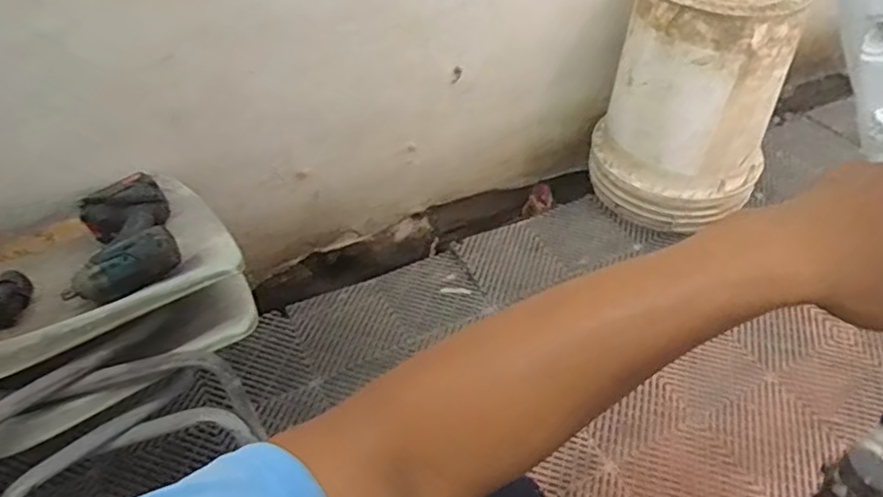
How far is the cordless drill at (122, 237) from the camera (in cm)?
87.6
